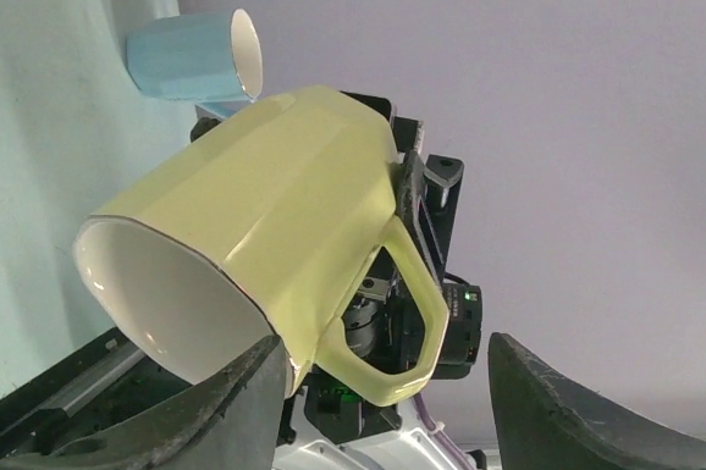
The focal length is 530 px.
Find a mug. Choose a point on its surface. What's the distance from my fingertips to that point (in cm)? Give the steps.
Where the fingertips would meet: pixel (389, 344), depth ≈ 14.9 cm
Mug: pixel (266, 231), depth ≈ 14.8 cm
Ahead = object depth − fingertip depth = 14.8 − 14.9 = -0.1 cm
Right of the fingertips ≈ -3.5 cm
Down from the fingertips ≈ -3.2 cm
Total distance = √(ahead² + right² + down²) = √((-0.1)² + (-3.5)² + (-3.2)²) = 4.7 cm
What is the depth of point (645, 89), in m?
0.639
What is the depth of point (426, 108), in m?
0.664
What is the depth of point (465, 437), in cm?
82.1
